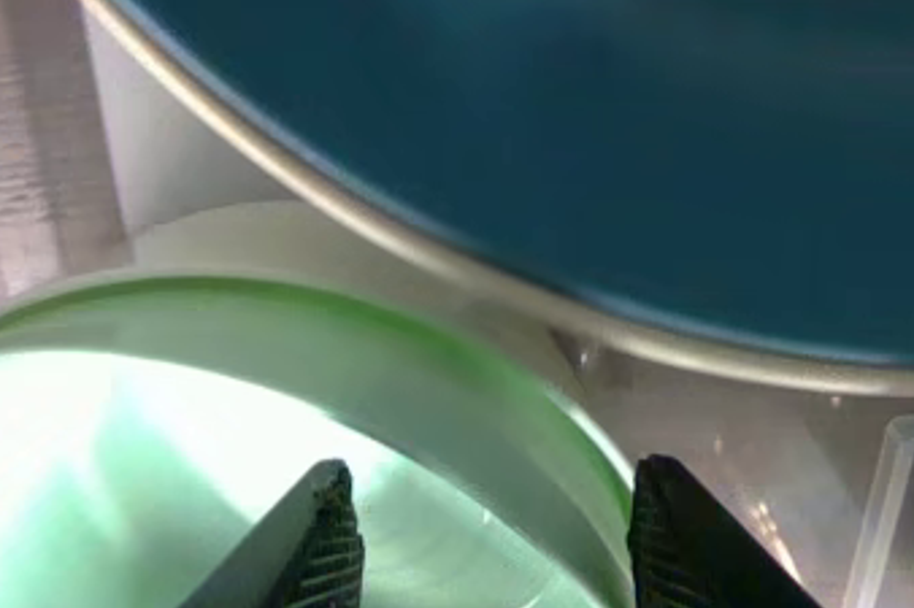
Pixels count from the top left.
sideways and up-down end effector shift to the blue bowl at (899, 120): 5.2 centimetres to the right; 3.1 centimetres up
